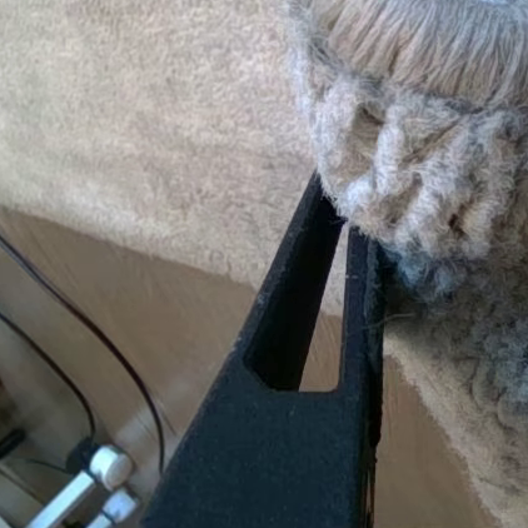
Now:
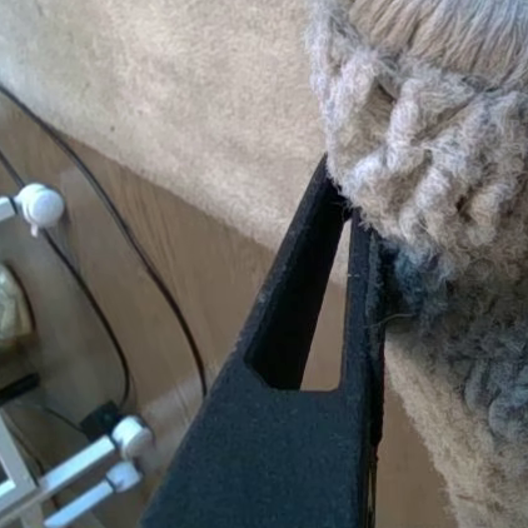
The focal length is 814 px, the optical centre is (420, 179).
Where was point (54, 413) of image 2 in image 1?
[39, 461]
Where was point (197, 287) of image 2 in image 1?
[106, 307]
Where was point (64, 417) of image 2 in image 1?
[49, 462]
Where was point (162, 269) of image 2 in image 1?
[72, 298]
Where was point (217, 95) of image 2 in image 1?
[42, 112]
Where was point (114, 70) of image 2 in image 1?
out of view
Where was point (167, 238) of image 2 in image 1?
[64, 266]
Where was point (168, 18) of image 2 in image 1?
out of view
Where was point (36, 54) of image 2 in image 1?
out of view
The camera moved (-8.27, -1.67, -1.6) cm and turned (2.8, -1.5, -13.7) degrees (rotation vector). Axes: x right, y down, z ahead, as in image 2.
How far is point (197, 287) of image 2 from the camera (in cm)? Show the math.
Same point in image 1: (106, 307)
Lens distortion: small
With the camera's turn undone = (106, 307) rotated by (-2.8, 1.5, 13.7) degrees = (102, 271)
Parallax in x = 102 - 197 = -95 px
Pixels from centre = 102 - 420 = -318 px
Depth = (focal length × move right - pixels from centre × move ahead) / parallax = (814 × (-8.27) - (-318) × (-1.6)) / (-95) = (-6731.78 - 508.8) / (-95) = -7240.58 / (-95) = 76.2 cm
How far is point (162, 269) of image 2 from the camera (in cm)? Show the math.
Same point in image 1: (72, 298)
Lens distortion: small
With the camera's turn undone = (72, 298) rotated by (-2.8, 1.5, 13.7) degrees = (72, 254)
Parallax in x = 72 - 162 = -90 px
Pixels from centre = 72 - 420 = -348 px
Depth = (focal length × move right - pixels from centre × move ahead) / parallax = (814 × (-8.27) - (-348) × (-1.6)) / (-90) = (-6731.78 - 556.8) / (-90) = -7288.58 / (-90) = 81.0 cm
